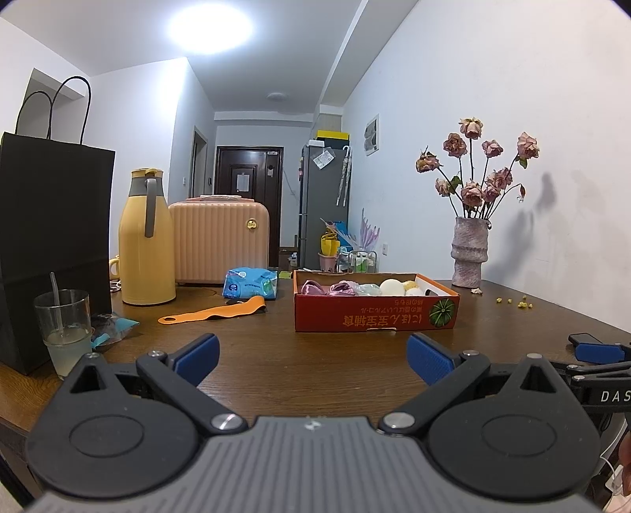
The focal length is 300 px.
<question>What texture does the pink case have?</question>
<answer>Vertical ridges</answer>
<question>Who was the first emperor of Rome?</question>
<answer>Augustus was the first Roman emperor.</answer>
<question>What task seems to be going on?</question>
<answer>Possibly picking up or sorting tabletop items</answer>
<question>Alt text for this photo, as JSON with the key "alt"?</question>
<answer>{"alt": "A robot gripper facing a wooden table with a shallow box, a jug, a case, a black bag and a vase of flowers"}</answer>
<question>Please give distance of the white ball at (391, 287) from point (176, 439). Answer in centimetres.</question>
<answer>about 63.7 centimeters</answer>
